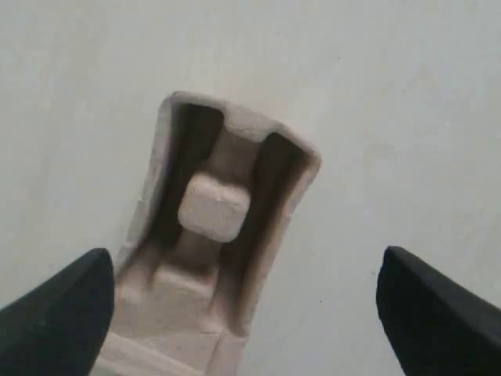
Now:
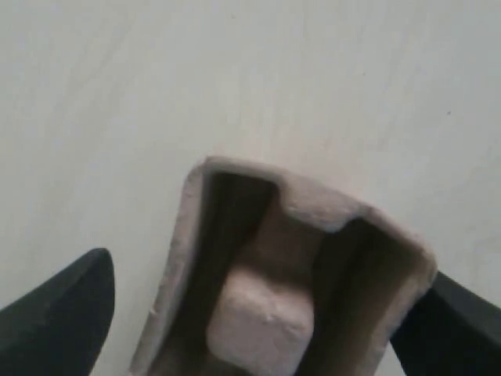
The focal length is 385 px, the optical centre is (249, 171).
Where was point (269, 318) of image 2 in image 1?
[219, 199]
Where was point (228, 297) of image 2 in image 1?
[192, 186]
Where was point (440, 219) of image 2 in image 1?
[341, 140]
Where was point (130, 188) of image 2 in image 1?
[115, 128]
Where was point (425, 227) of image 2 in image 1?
[332, 146]
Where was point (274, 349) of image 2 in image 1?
[223, 219]
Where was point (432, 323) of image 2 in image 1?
on the gripper
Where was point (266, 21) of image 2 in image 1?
out of view
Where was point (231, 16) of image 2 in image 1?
out of view
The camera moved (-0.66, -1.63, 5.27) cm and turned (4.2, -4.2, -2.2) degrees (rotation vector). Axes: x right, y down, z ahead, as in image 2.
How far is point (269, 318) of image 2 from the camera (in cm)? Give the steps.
Match in image 1: (219, 199)
Lens distortion: small
With the camera's turn undone = (219, 199) rotated by (-4.2, 4.2, 2.2) degrees = (246, 227)
Disparity in y = 227 - 318 = -91 px
Pixels from centre = 227 - 171 = 56 px
Depth = (focal length * move down - pixels from centre * move ahead) / disparity = (385 * (-1.63) - 56 * 5.27) / (-91) = (-627.55 - 295.12) / (-91) = -922.67 / (-91) = 10.1 cm
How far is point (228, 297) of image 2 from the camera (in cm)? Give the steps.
Match in image 1: (192, 186)
Lens distortion: small
With the camera's turn undone = (192, 186) rotated by (-4.2, 4.2, 2.2) degrees = (219, 213)
Disparity in y = 213 - 297 = -84 px
Pixels from centre = 213 - 171 = 42 px
Depth = (focal length * move down - pixels from centre * move ahead) / disparity = (385 * (-1.63) - 42 * 5.27) / (-84) = (-627.55 - 221.34) / (-84) = -848.89 / (-84) = 10.1 cm
